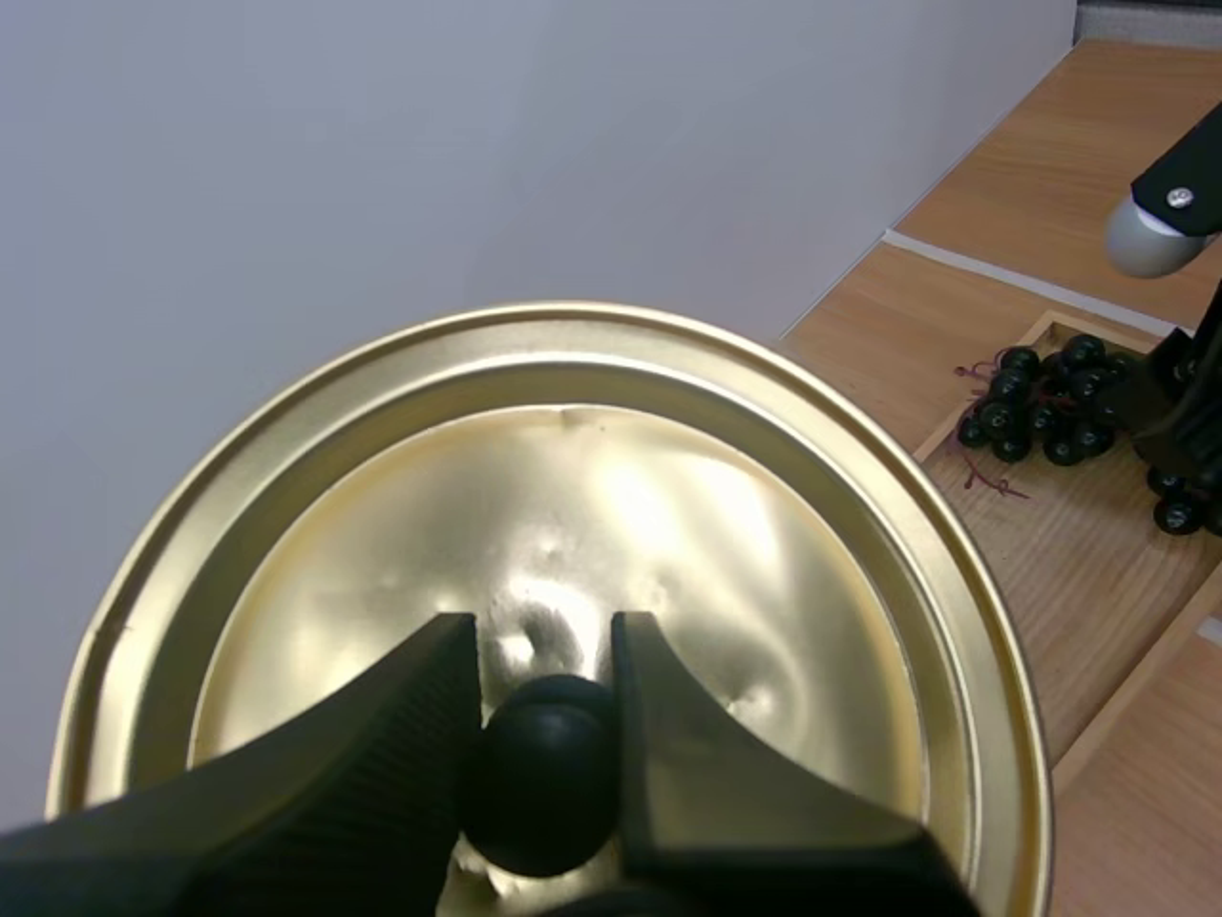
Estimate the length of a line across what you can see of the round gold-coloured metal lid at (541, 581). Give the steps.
True size ≈ 15.6 cm
Endpoints: (139, 538), (1011, 632)
Apparent size = sqrt((1011 - 139)^2 + (632 - 538)^2) = 877 px
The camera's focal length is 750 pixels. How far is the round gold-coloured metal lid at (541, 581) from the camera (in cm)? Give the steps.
Distance from the camera = focal length * true size / apparent size = 750 * 15.6 / 877 = 13.3 cm
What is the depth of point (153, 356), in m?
0.291
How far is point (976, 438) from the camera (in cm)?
43.1
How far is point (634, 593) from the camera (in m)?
0.143
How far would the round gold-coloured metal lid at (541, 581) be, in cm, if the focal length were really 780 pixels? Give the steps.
Distance from the camera = focal length * true size / apparent size = 780 * 15.6 / 877 = 13.9 cm
